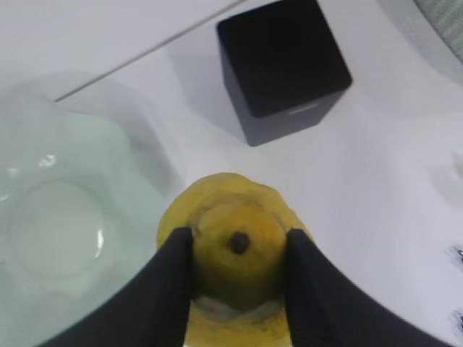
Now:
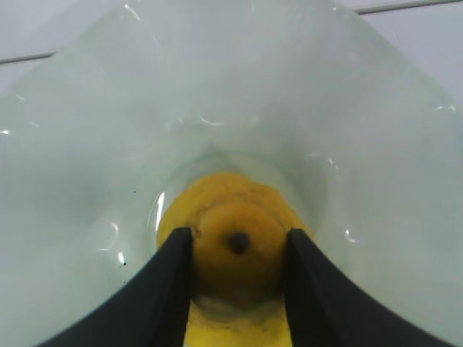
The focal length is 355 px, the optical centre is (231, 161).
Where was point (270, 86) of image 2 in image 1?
[47, 141]
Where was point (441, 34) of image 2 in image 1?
[147, 75]
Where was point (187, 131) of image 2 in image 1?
[11, 181]
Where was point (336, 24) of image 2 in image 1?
[83, 92]
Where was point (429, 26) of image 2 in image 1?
[138, 74]
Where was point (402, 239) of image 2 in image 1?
[155, 199]
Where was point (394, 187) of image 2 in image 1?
[140, 171]
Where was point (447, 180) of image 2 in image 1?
[174, 156]
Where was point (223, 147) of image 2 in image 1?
[36, 182]
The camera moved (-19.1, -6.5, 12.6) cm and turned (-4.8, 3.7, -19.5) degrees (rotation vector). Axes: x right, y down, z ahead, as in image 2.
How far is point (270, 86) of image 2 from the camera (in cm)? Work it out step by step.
Same point in image 1: (47, 141)
Lens distortion: small
With the camera's turn undone = (47, 141) rotated by (4.8, -3.7, 19.5) degrees = (38, 43)
Parallax in x = 38 - 270 = -232 px
Pixels from centre = 38 - 231 = -193 px
Depth = (focal length * move right - pixels from centre * move ahead) / parallax = (355 * (-19.1) - (-193) * 12.6) / (-232) = (-6780.5 - (-2431.8)) / (-232) = -4348.7 / (-232) = 18.7 cm
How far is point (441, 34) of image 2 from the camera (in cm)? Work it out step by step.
Same point in image 1: (147, 75)
Lens distortion: small
With the camera's turn undone = (147, 75) rotated by (4.8, -3.7, 19.5) degrees = (161, 13)
Parallax in x = 161 - 441 = -280 px
Pixels from centre = 161 - 231 = -70 px
Depth = (focal length * move right - pixels from centre * move ahead) / parallax = (355 * (-19.1) - (-70) * 12.6) / (-280) = (-6780.5 - (-882)) / (-280) = -5898.5 / (-280) = 21.1 cm
